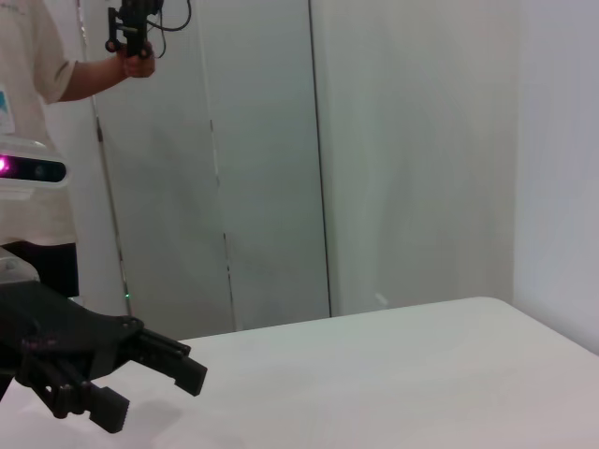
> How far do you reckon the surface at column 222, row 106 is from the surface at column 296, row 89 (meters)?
0.231 m.
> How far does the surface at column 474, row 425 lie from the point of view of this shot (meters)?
0.508 m.
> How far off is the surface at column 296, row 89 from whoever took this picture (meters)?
1.728 m.
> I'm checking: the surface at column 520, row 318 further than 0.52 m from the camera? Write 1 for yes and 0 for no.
1
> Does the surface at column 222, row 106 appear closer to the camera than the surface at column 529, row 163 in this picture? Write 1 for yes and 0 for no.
0
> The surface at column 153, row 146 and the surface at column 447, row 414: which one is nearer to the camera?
The surface at column 447, row 414.
